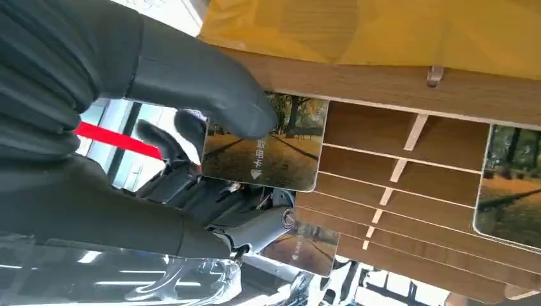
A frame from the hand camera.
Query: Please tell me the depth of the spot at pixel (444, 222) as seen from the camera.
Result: Roughly 18.0 centimeters from the viewpoint.
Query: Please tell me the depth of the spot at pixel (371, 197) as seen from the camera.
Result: Roughly 19.5 centimeters from the viewpoint.
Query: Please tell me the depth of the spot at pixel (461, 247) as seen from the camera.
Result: Roughly 19.1 centimeters from the viewpoint.
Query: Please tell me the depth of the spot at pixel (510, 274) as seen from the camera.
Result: Roughly 19.5 centimeters from the viewpoint.
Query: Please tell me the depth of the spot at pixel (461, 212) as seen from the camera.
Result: Roughly 17.8 centimeters from the viewpoint.
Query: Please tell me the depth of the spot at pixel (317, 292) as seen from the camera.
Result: Roughly 187.9 centimeters from the viewpoint.
